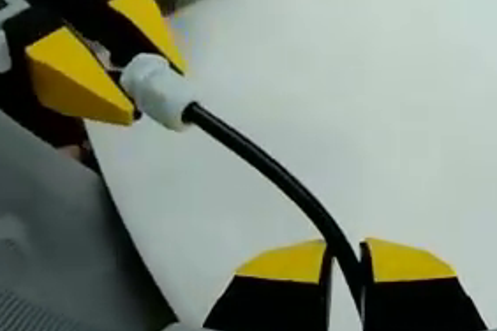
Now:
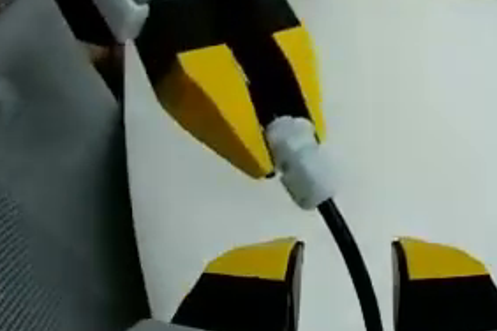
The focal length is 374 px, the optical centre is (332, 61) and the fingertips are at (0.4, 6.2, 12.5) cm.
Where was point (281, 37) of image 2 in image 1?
[116, 2]
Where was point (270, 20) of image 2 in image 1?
out of view
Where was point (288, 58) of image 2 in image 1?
[125, 15]
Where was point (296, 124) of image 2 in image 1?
[141, 59]
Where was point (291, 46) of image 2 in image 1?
[127, 5]
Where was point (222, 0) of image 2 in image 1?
out of view
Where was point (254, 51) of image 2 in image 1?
[94, 22]
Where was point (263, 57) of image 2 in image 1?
[104, 23]
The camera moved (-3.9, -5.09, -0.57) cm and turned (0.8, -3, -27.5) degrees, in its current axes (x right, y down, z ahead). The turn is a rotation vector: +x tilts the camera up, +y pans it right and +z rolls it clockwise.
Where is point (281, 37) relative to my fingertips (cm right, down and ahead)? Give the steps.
In image 1: (116, 2)
Lens distortion: too large to triangulate
Depth ≈ 14.7 cm
Right of the camera = (x - centre x) × depth / focal length = (281 - 332) × 14.7 / 374 = -2.0 cm
Down from the camera = (y - centre y) × depth / focal length = (37 - 61) × 14.7 / 374 = -0.9 cm
From the fingertips = (right, down, depth) - fingertips = (-2.0, -0.9, 14.7) - (0.4, 6.2, 12.5) = (-2.4, -7.1, 2.2) cm
Between the fingers? no
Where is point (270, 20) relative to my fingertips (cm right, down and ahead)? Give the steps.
In image 1: out of view, so can't triangulate
Depth ≈ 14.8 cm
Right of the camera = (x - centre x) × depth / focal length = (270 - 332) × 14.8 / 374 = -2.5 cm
Down from the camera = (y - centre y) × depth / focal length = (20 - 61) × 14.8 / 374 = -1.6 cm
From the fingertips = (right, down, depth) - fingertips = (-2.5, -1.6, 14.8) - (0.4, 6.2, 12.5) = (-2.9, -7.8, 2.3) cm
Between the fingers? no
